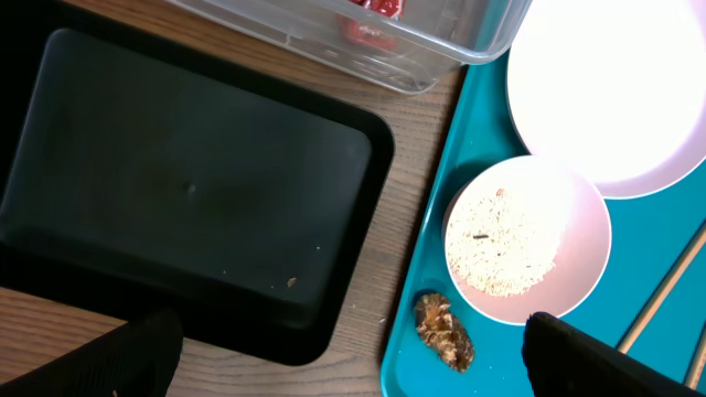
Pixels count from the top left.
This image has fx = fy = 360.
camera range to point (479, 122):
11.2 inches
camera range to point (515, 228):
10.9 inches
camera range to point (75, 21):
9.7 inches
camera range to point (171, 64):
10.3 inches
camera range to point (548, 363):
3.3 inches
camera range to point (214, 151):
10.6 inches
